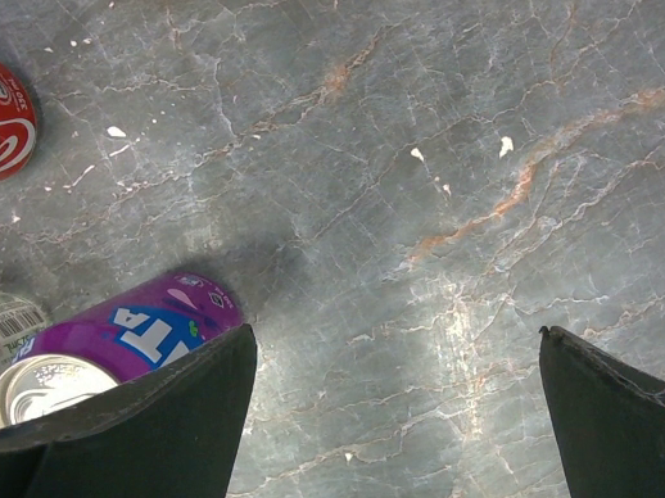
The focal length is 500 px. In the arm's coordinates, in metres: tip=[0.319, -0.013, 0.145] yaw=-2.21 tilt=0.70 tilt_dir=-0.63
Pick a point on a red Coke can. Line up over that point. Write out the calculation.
Red Coke can: at (12, 111)
Where the gripper would land: (398, 269)
Gap right in the image ~ -0.187 m
Gap up in the image ~ 0.082 m
Image right, in the arm's axes = (cos(yaw), sin(yaw)) = (cos(-2.21), sin(-2.21)) = (-0.597, -0.803)
Image up, in the arm's axes = (-sin(yaw), cos(yaw)) = (0.803, -0.597)
Move = gap right * image right + gap up * image up = -0.187 * (-0.597, -0.803) + 0.082 * (0.803, -0.597) = (0.177, 0.101) m
Target = tip + move = (0.319, -0.013) + (0.177, 0.101) = (0.496, 0.088) m
Length of the move = sqrt(0.177**2 + 0.101**2) = 0.204 m
Lined up before the move (within 0.02 m)? 0.204 >= 0.02, so no
